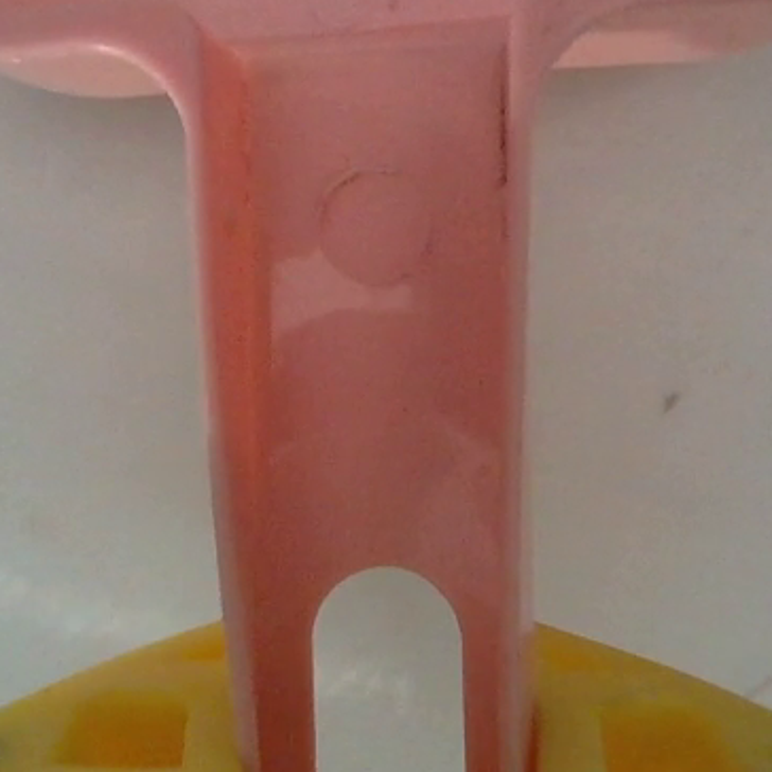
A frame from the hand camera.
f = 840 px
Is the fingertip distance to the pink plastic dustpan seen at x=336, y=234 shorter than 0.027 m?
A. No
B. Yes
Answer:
A
